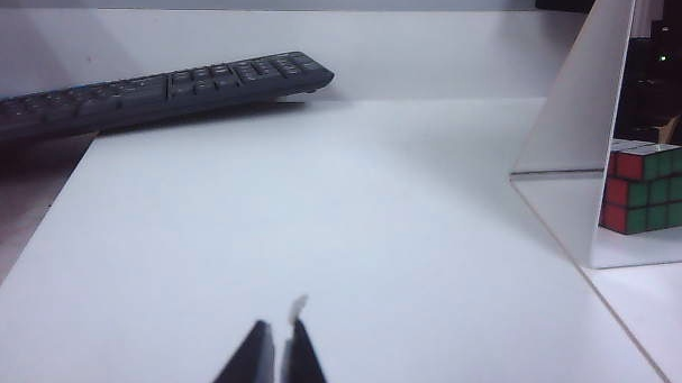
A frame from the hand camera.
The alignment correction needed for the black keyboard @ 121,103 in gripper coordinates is 17.7 cm to the left and 11.4 cm down.
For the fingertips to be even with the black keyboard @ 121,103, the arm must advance 33.7 cm.
